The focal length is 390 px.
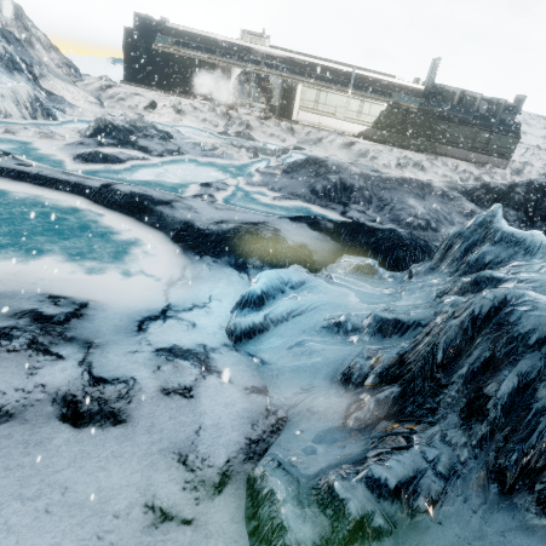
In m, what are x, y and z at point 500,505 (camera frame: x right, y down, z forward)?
(2.33, 2.38, 3.55)

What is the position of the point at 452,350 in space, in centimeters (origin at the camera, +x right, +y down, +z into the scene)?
(225, 98, 461)

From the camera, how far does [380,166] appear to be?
28.1m

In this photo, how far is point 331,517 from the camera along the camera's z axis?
3959 mm

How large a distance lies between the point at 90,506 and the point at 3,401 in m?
2.20

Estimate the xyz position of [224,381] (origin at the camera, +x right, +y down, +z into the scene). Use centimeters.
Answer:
(-83, 192, 666)

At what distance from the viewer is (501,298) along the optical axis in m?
4.59

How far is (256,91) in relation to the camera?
4109cm

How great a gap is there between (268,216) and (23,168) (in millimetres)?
8653

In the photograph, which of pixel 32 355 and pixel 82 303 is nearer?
pixel 32 355

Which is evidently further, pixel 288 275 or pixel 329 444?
pixel 288 275

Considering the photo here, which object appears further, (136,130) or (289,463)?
(136,130)

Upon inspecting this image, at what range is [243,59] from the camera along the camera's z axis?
127 ft

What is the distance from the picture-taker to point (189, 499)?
483cm

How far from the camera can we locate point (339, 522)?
12.6 feet

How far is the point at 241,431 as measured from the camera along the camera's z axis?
18.9ft

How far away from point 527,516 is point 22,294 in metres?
9.42

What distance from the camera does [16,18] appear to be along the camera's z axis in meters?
28.5

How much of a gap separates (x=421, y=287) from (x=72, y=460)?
22.9ft

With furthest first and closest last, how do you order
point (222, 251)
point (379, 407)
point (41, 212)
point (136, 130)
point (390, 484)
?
point (136, 130)
point (41, 212)
point (222, 251)
point (379, 407)
point (390, 484)

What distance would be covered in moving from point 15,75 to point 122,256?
20131mm

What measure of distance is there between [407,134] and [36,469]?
34.0m

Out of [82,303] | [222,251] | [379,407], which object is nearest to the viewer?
[379,407]
